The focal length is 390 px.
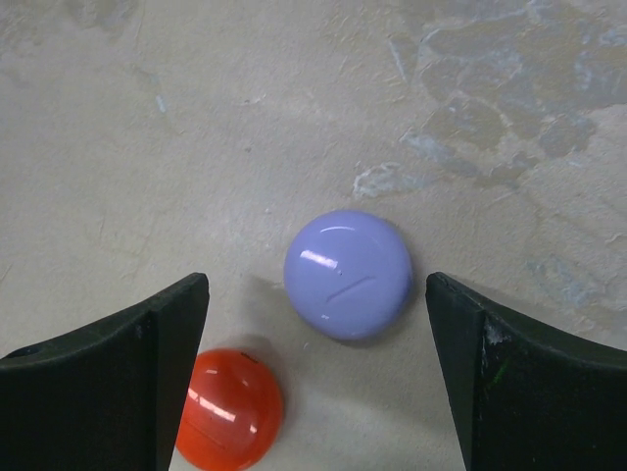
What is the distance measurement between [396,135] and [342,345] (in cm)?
9.0

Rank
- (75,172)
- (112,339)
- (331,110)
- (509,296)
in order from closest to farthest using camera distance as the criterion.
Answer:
1. (112,339)
2. (509,296)
3. (331,110)
4. (75,172)

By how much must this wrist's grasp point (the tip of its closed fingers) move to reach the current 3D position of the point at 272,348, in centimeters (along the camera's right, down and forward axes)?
(-1.9, 3.1, 1.8)

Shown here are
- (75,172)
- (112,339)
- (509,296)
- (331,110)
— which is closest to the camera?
(112,339)

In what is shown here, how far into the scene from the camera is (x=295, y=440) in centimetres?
16.3

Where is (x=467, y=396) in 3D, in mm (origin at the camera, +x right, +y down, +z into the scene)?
(42, 44, 109)

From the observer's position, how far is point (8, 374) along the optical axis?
0.178ft

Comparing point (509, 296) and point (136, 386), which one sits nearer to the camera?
point (136, 386)

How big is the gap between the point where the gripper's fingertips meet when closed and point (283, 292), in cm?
2.4

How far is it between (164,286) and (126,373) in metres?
0.101

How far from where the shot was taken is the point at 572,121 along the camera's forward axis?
14.4 cm

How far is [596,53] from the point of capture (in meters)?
0.143

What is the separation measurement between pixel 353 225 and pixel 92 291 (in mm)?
138

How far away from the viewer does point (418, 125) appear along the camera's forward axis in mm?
158

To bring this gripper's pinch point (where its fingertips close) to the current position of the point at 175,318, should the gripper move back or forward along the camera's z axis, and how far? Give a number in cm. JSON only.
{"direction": "back", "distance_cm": 3.5}

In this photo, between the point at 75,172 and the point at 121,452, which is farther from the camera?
the point at 75,172

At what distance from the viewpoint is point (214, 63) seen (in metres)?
0.182

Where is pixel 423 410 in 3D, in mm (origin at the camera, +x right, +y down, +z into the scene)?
(41, 67, 152)

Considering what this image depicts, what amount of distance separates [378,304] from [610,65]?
12.5cm

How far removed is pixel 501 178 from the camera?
149 mm

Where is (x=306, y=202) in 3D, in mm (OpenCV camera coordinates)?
(-6, -16, 167)

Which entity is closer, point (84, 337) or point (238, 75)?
point (84, 337)

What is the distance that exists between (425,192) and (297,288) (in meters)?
0.064

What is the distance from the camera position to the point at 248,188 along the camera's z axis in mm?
174

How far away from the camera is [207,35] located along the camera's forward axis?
183mm

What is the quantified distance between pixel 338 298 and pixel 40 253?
16.5 cm

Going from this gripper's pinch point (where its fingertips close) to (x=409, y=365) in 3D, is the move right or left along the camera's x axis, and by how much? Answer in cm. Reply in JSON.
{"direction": "right", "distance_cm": 3.7}
